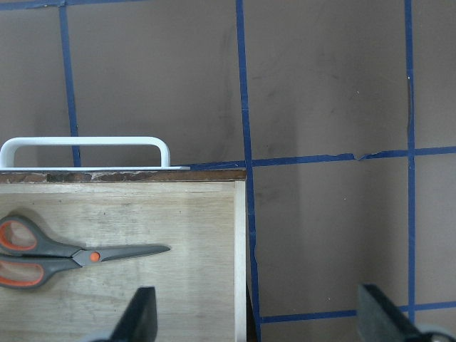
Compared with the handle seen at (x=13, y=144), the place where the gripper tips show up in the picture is lower.
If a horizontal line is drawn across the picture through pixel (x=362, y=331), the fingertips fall above it.
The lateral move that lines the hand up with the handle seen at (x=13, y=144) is 22.8 centimeters left.
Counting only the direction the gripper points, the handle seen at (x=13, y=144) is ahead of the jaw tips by 17.5 centimeters.
